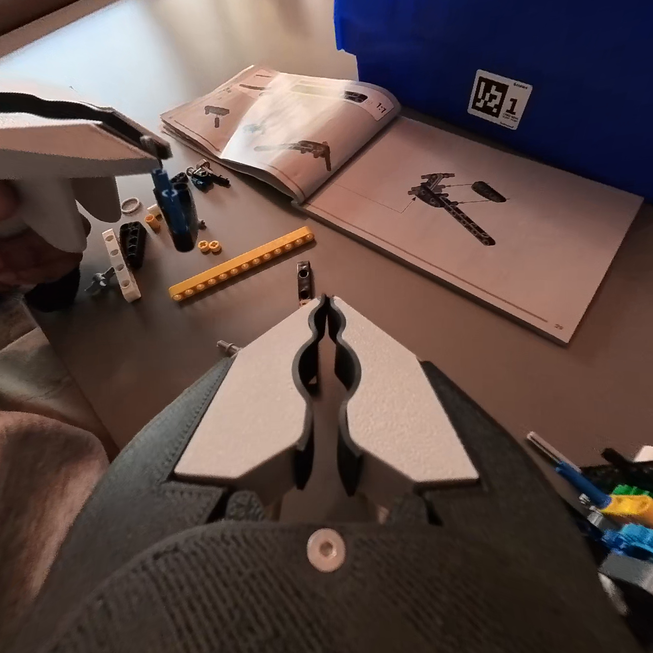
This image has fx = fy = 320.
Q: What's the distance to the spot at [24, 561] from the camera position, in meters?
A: 0.132 meters.
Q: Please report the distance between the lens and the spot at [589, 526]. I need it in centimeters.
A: 11.7 centimeters.
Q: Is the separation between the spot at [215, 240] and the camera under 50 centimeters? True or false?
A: True.
